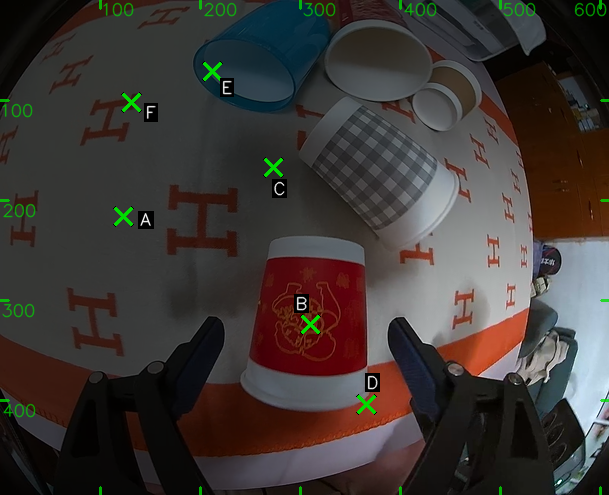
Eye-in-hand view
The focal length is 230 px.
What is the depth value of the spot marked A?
Depth: 12 cm.
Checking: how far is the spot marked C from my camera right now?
I'd say 16 cm.
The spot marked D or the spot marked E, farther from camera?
The spot marked D is further away.
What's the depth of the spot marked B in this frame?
Its depth is about 10 cm.
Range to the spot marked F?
Depth: 12 cm.
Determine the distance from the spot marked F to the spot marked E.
I get 7 cm.
